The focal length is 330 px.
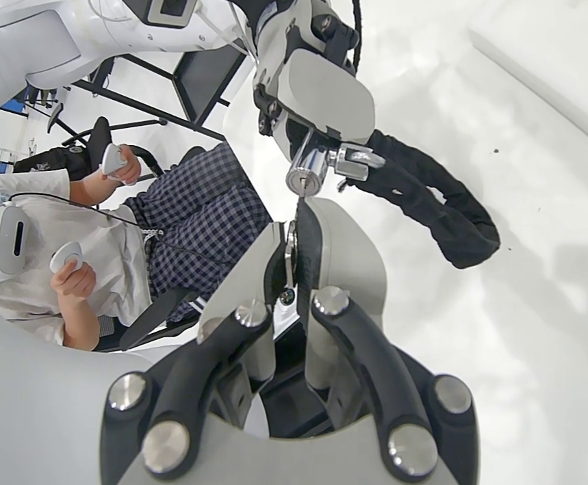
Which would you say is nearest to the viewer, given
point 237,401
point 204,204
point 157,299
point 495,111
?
point 237,401

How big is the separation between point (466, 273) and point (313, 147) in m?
0.273

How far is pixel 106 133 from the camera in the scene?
71.05 inches

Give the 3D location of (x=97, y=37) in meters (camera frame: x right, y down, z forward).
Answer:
(-0.215, -0.222, 0.332)

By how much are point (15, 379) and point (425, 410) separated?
0.307 metres

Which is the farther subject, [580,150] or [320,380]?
[580,150]

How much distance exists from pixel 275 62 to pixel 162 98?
2.327 m

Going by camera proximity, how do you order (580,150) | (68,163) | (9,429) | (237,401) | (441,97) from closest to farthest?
(237,401) < (9,429) < (580,150) < (441,97) < (68,163)

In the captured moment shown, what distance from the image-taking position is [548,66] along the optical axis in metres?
0.280

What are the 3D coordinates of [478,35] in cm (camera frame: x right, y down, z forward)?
(19.6, -22.2, 31.9)

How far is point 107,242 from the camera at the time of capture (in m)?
0.800

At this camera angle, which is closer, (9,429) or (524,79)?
(9,429)

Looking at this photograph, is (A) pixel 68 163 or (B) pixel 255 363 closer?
(B) pixel 255 363

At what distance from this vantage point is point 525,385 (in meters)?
0.312

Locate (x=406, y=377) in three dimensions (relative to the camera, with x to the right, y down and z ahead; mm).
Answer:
(23, 28, 69)

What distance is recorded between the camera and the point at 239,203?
2.413 feet

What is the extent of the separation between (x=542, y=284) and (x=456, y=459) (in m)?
0.324

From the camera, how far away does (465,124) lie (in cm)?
36.1

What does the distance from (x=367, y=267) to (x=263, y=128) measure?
176 millimetres

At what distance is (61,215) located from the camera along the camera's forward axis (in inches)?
31.02

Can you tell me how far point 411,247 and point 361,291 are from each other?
1.092ft

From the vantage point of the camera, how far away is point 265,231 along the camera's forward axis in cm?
11.7

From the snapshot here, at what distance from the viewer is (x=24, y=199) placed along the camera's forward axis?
0.773 metres
